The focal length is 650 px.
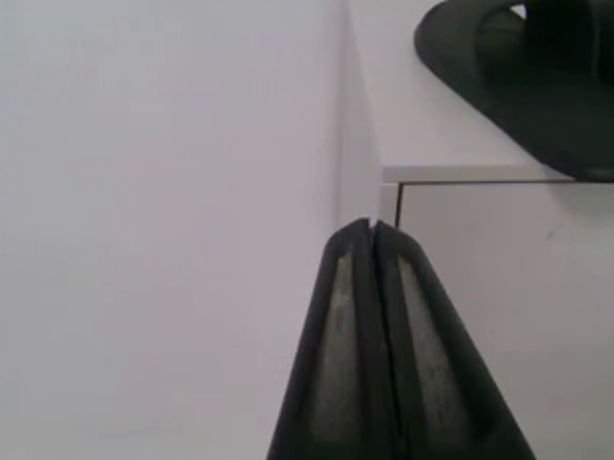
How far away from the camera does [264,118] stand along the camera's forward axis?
1.637ft

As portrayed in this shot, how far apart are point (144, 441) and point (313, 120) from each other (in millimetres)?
433

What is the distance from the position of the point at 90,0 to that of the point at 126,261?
0.221 m

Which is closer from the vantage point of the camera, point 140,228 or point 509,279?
point 509,279

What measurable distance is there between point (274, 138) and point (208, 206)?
0.083 m

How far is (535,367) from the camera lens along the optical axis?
332 mm

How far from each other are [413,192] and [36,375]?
53.0 cm

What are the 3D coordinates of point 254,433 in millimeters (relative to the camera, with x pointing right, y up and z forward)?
(-62, -231, 720)

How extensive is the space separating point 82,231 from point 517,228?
39.4 centimetres

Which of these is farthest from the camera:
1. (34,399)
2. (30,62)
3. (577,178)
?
(34,399)

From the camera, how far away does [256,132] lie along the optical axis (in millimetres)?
505

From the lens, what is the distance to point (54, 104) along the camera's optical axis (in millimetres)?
486

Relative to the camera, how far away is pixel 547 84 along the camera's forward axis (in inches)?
11.39

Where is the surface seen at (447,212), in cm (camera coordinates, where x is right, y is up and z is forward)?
(5.7, 0.7, 26.5)

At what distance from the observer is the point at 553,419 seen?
36.4 centimetres

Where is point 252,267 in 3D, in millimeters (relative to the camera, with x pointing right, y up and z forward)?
(-50, -35, 578)

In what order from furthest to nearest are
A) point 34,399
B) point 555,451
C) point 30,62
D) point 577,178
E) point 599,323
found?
point 34,399 → point 30,62 → point 555,451 → point 599,323 → point 577,178

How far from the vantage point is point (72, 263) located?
569mm

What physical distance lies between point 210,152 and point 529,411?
30.3cm

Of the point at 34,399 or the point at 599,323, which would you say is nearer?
the point at 599,323

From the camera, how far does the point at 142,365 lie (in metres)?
0.646

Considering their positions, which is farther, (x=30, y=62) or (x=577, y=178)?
(x=30, y=62)

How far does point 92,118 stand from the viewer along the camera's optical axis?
49.4 cm
